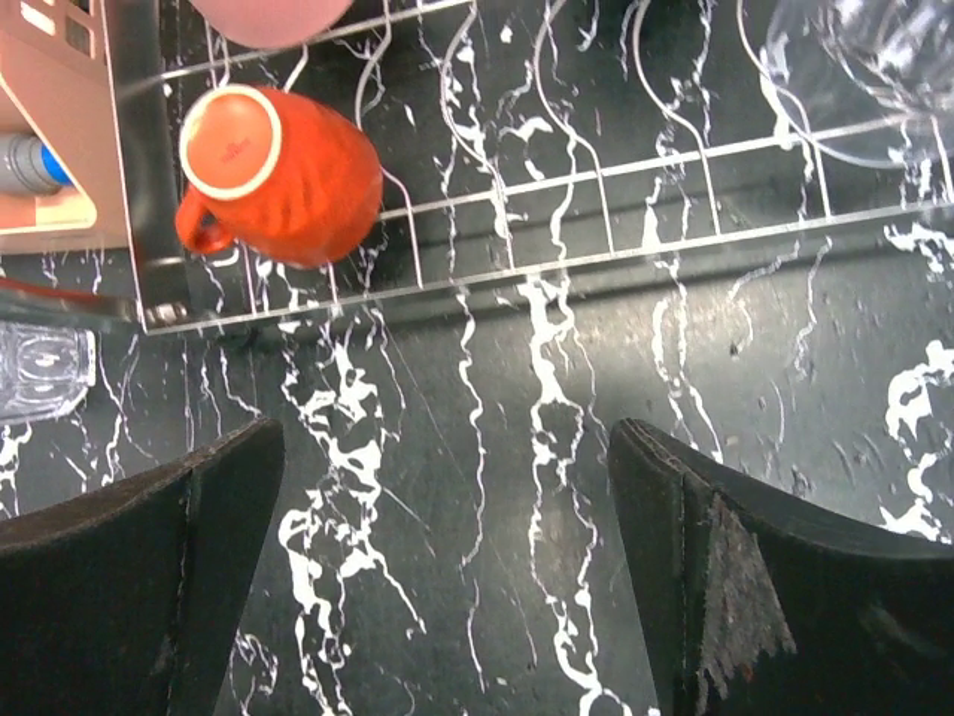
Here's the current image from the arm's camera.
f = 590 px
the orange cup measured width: 7.1 centimeters
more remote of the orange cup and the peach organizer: the peach organizer
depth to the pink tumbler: 24.1 centimeters
